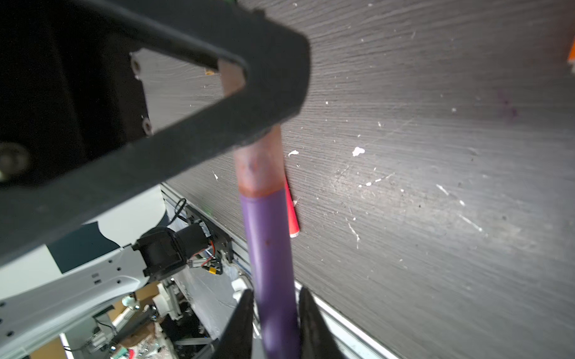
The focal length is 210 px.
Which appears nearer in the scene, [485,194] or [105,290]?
[485,194]

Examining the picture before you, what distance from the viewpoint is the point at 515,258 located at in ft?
0.457

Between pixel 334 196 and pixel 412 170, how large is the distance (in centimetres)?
7.6

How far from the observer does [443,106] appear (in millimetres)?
140

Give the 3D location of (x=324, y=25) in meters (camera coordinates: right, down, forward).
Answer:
(0.030, -0.118, 0.174)

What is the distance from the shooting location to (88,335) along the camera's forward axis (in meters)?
0.700

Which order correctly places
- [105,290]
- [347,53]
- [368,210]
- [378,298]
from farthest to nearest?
[105,290]
[378,298]
[368,210]
[347,53]

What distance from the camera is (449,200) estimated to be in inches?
6.03

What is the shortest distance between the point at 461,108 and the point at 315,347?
0.149 meters

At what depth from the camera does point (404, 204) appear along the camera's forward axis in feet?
0.573

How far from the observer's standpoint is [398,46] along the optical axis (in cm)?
14.6

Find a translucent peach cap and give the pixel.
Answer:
(258,164)

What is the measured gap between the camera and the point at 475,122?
13.2 cm

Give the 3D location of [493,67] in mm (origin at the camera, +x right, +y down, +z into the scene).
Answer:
(112, -57, 121)

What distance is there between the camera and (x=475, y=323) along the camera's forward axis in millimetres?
166

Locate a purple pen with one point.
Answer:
(267, 243)

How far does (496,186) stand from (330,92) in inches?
5.06

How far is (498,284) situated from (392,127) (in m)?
0.121

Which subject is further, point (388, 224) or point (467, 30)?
point (388, 224)
